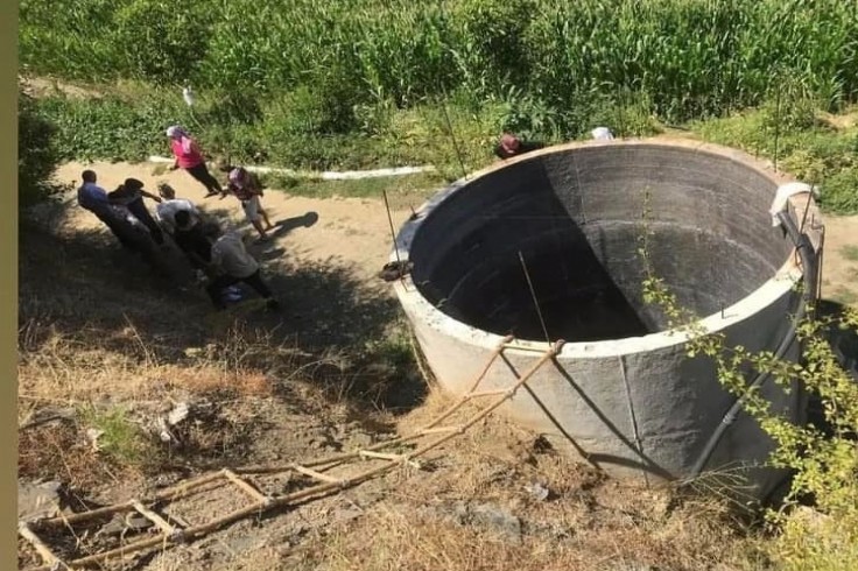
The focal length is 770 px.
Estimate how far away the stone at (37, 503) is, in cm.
427.7
